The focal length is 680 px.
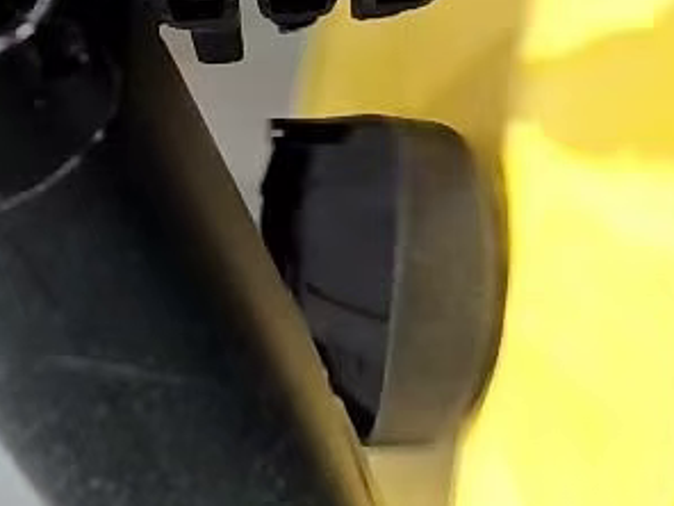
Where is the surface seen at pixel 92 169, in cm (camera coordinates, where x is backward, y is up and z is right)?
(-5.2, 0.6, -2.0)

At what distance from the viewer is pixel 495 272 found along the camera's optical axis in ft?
0.829

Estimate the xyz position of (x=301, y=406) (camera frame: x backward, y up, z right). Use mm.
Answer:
(-70, -15, -4)

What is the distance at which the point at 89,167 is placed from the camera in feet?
0.171

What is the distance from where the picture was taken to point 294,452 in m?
0.069

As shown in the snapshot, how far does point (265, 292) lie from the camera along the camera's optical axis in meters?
0.066

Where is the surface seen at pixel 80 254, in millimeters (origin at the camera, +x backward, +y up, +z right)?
(-54, 0, -21)

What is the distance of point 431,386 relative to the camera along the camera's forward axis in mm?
243

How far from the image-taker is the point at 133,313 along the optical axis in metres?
0.057

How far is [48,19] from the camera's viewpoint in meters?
0.047

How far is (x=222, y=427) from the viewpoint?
0.208 feet

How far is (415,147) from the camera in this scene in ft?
0.799

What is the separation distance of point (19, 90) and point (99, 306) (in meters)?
0.019
